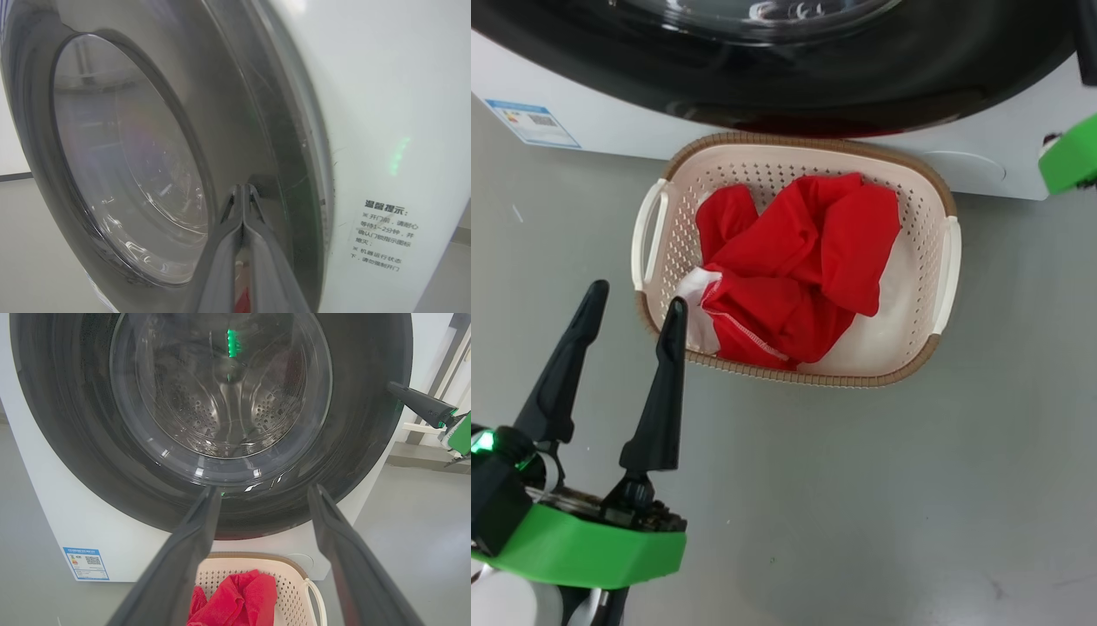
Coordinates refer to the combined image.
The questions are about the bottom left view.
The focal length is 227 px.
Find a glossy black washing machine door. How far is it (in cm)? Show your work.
Pixel: (82, 408)
Edges: (33, 416), (399, 416)
Span in pixels = 399 − 33 = 366 px
Actual span ≈ 46.5 cm
Depth = focal length × actual span / span in pixels = 227 × 46.5 / 366 = 28.8 cm
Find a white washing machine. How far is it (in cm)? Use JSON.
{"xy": [85, 521], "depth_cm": 38.9}
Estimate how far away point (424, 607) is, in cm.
56.3
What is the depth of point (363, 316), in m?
0.255
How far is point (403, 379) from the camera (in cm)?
28.3
